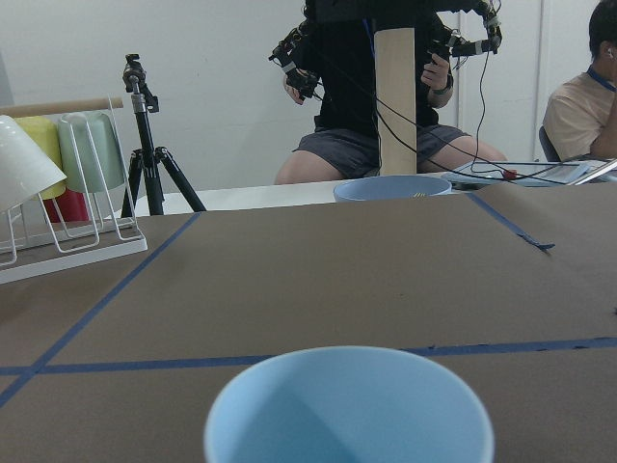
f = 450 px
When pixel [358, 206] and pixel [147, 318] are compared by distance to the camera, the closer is pixel [147, 318].
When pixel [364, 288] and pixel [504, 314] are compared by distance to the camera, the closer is pixel [504, 314].
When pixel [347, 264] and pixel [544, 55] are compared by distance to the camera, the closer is pixel [347, 264].
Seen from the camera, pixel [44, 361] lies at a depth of 31.2cm.
